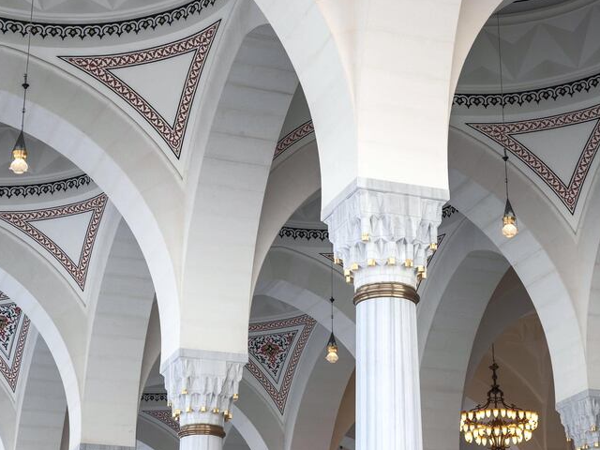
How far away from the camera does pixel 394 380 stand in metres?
5.76

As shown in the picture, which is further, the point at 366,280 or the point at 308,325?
the point at 308,325

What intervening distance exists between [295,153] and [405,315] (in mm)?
4412

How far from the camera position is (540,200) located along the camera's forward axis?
33.0 feet

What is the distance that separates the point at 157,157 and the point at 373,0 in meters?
3.88

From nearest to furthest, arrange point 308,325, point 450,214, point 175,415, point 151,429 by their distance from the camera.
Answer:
1. point 175,415
2. point 450,214
3. point 308,325
4. point 151,429

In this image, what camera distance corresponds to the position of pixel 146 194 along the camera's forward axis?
9600 millimetres

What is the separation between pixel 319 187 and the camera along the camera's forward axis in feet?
33.5

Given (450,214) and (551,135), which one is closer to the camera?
(551,135)

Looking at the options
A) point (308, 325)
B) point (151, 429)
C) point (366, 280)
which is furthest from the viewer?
point (151, 429)

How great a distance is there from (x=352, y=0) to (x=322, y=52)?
354mm

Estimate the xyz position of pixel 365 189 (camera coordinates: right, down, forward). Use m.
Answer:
(0.36, -0.19, 6.09)

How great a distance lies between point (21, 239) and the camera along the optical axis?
12.3 m

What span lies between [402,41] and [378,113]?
455mm

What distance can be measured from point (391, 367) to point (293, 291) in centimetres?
810

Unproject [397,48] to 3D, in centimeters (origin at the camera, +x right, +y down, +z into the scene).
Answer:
(55, -101, 629)

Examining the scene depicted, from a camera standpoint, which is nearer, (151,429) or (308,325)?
(308,325)

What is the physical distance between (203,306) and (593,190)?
362 cm

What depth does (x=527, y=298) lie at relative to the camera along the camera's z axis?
45.5 feet

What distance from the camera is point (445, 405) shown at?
12.6 m

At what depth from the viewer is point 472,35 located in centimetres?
658

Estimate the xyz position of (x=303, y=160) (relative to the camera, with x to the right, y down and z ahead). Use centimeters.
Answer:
(3, -59, 1021)

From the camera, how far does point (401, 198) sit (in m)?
6.17
